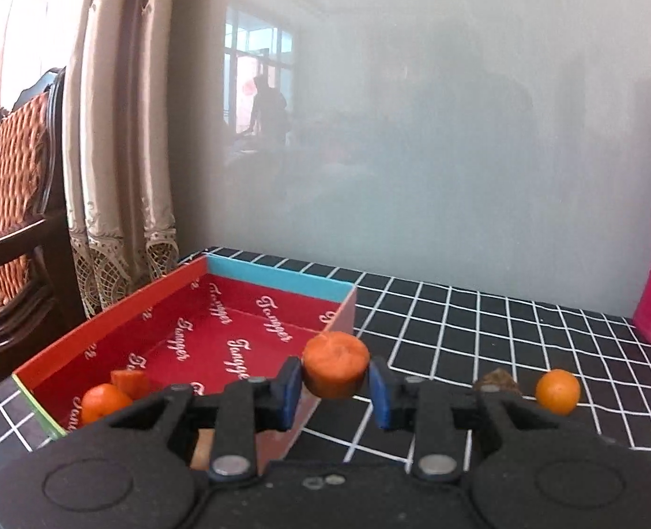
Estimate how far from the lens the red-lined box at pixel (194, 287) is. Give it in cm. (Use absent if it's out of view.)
About 35.2cm from the camera.

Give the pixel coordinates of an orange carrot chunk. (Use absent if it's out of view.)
(335, 370)

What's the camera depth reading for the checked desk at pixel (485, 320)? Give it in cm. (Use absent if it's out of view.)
37.3cm from the camera.

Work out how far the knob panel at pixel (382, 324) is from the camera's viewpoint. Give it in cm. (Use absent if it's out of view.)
absent

